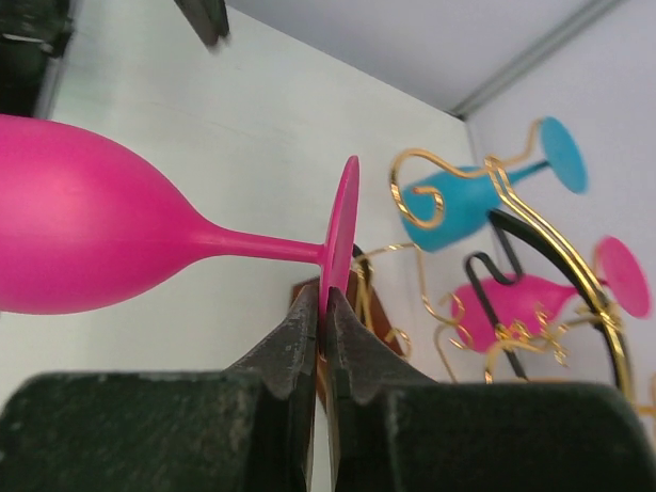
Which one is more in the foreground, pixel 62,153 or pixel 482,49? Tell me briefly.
Pixel 62,153, by the look of it.
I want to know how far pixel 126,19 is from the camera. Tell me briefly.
Close to 19.6 in.
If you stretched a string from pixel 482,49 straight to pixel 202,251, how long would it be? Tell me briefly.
Estimated: 31.8 in.
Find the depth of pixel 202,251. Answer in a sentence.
It's about 6.1 in away.
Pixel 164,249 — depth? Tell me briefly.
About 5.8 in.
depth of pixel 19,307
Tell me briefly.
5.7 in from the camera.
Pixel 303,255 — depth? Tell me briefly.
About 6.1 in from the camera.
